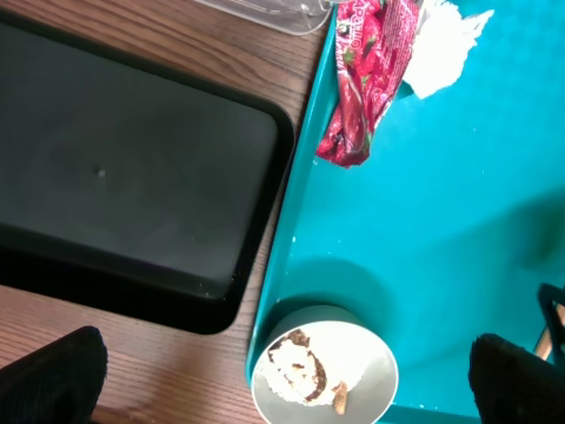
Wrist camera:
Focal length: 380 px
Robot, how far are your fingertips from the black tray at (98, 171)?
26.0 cm
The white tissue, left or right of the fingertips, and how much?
10.5 cm right
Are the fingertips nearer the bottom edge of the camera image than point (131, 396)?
no
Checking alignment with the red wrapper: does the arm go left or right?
right
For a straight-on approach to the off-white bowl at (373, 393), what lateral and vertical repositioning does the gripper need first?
7.5 cm right, 22.3 cm down
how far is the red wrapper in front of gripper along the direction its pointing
21.3 cm
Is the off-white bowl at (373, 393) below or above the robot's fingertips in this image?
below
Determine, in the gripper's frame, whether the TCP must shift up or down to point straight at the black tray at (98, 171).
down
